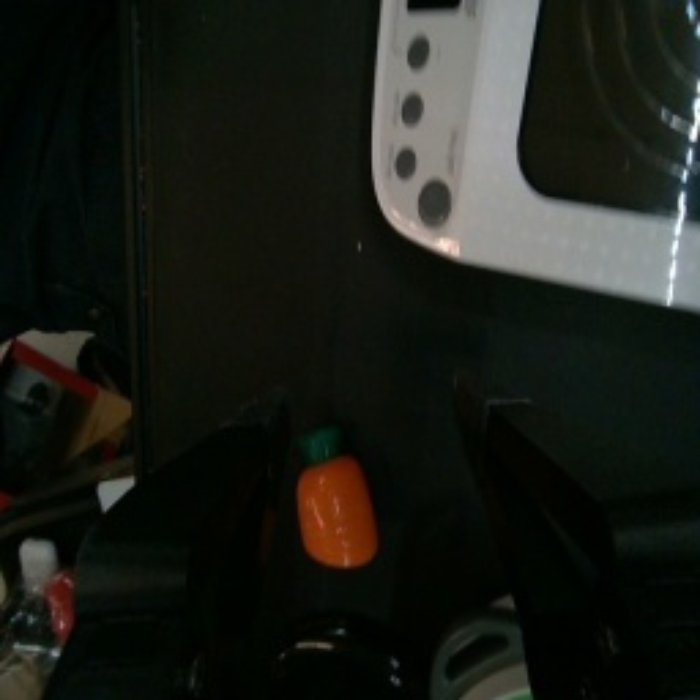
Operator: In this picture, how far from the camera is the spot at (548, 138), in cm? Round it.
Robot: ~14 centimeters
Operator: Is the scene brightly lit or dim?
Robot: The scene is dim, with much of it in dark shadow.
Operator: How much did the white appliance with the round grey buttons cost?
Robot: I can't tell its price from the photo.
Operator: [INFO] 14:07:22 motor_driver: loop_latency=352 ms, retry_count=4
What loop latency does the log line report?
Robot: 352 ms
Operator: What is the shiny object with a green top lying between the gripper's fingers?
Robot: A toy carrot
